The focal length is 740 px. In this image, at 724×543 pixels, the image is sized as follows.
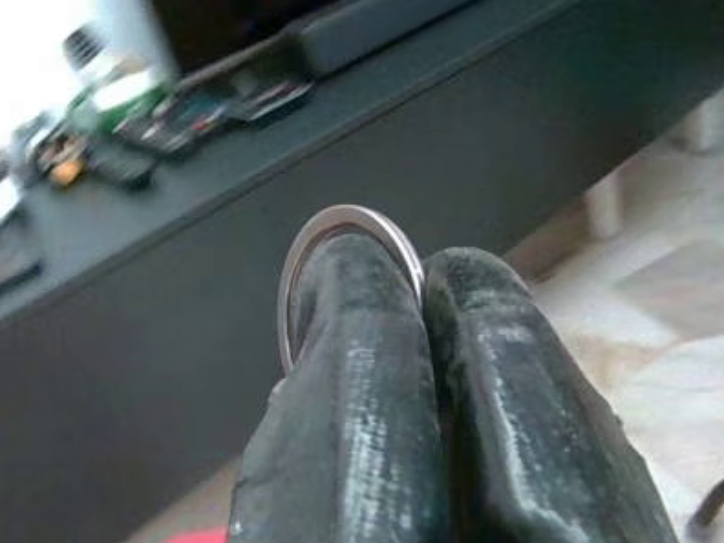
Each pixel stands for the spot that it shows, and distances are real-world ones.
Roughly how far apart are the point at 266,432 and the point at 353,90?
93.8 centimetres

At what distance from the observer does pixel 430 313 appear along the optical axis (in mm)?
81

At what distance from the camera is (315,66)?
3.390ft

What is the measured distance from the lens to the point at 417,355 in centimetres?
6.8

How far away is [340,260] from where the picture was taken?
84mm

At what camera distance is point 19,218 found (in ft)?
2.945

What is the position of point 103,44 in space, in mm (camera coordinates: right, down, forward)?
(-393, -344, 1103)

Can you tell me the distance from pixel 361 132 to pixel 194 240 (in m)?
0.243

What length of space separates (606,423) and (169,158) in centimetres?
92.8

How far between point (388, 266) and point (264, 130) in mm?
881

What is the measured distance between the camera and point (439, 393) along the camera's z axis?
0.230 ft

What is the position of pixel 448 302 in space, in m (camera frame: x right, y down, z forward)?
(0.009, 0.003, 0.078)

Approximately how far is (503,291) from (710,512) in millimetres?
1024

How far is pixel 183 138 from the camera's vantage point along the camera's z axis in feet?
3.156

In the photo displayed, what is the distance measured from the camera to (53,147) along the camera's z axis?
3.317 feet

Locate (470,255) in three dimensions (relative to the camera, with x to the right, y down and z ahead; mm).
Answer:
(13, -2, 87)

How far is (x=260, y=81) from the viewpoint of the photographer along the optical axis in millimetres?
1063
